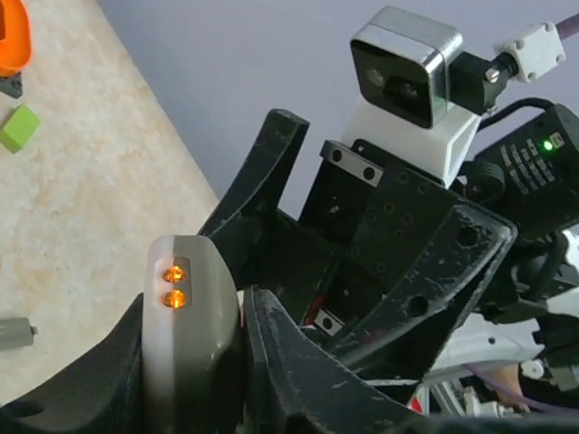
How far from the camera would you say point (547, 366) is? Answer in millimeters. 583 mm
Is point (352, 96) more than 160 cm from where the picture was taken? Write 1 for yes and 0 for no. 0
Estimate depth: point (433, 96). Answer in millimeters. 237 mm
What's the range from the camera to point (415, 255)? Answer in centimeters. 25.0 cm
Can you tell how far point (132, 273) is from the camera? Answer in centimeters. 58.4 cm
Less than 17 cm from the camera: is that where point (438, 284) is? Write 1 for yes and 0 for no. 0
